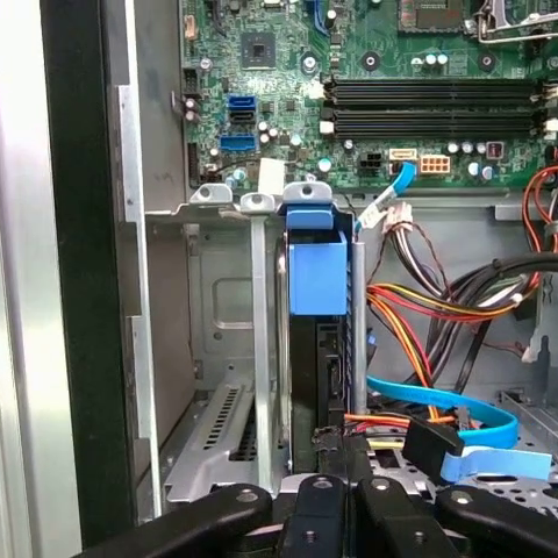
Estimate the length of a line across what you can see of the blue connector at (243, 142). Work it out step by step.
True size ~ 2.3 cm
Edge pixels: (220, 142), (256, 142)
Size in pixels = 256 - 220 = 36 px
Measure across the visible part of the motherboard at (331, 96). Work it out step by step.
True size ~ 23.2 cm
Edge pixels: (183, 96), (556, 96)
Size in pixels = 556 - 183 = 373 px
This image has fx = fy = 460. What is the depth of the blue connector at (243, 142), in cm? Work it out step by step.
Distance = focal length * true size / size in pixels = 460 * 2.3 / 36 = 29.4 cm
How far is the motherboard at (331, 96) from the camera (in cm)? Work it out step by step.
Distance = focal length * true size / size in pixels = 460 * 23.2 / 373 = 28.6 cm
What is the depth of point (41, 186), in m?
0.31
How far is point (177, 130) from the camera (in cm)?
28.6
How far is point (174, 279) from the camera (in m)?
0.28
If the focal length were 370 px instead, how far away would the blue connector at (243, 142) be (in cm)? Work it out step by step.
Distance = focal length * true size / size in pixels = 370 * 2.3 / 36 = 23.6 cm
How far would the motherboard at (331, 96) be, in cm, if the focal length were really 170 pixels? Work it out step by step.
Distance = focal length * true size / size in pixels = 170 * 23.2 / 373 = 10.6 cm
